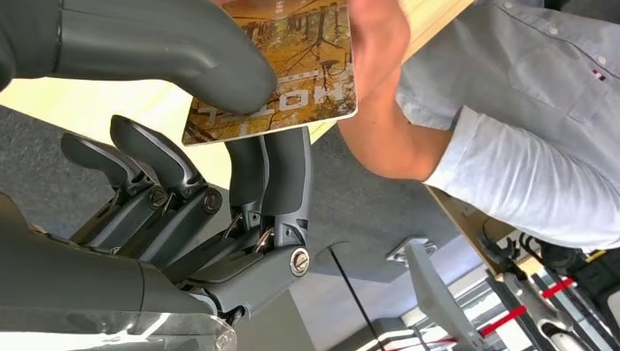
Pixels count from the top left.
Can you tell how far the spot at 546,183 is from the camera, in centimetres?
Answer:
43.5 centimetres
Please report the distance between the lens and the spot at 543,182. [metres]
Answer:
0.434 metres
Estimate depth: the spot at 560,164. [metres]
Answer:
0.442 metres
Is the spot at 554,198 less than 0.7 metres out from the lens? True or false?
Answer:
True
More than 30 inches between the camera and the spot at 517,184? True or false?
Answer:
False
